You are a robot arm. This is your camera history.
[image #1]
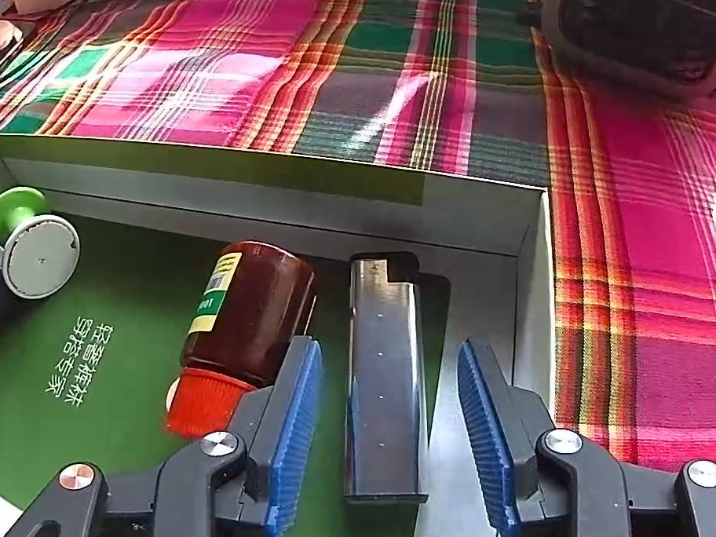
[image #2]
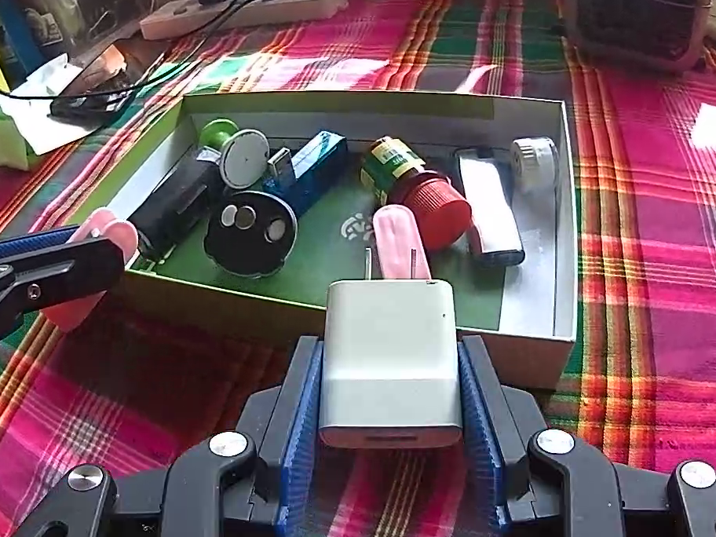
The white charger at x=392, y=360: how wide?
3.2 centimeters.
